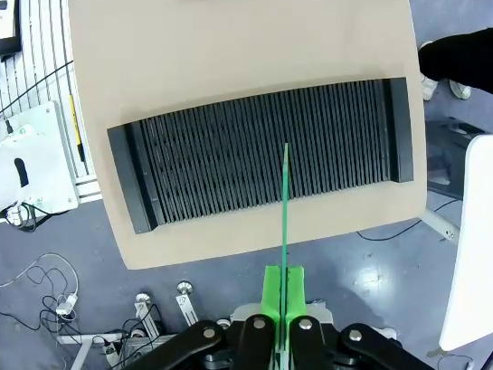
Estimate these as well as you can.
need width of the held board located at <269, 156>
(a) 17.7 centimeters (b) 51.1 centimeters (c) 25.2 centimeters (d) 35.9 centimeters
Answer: (a) 17.7 centimeters
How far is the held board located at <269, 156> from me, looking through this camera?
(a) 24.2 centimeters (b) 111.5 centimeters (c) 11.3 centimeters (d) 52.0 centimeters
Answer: (d) 52.0 centimeters
